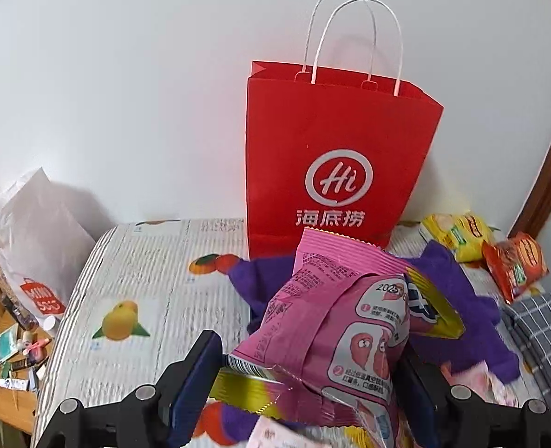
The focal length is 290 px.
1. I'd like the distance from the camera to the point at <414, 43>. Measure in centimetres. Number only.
34.1
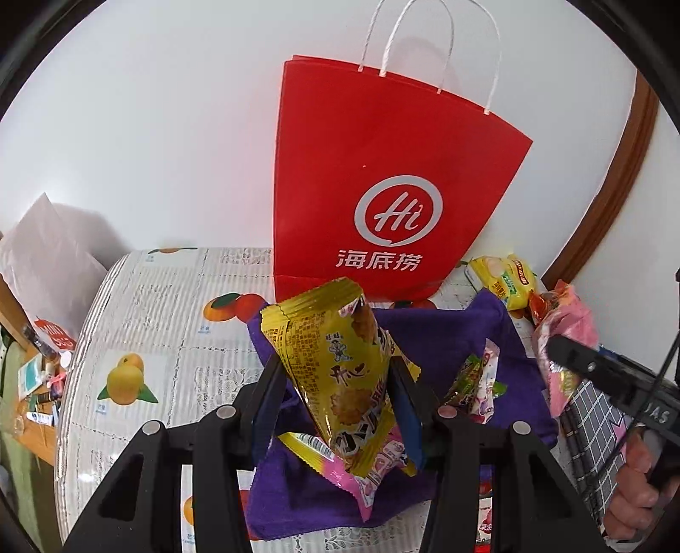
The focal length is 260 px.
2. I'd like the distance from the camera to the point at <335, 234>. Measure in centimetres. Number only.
24.3
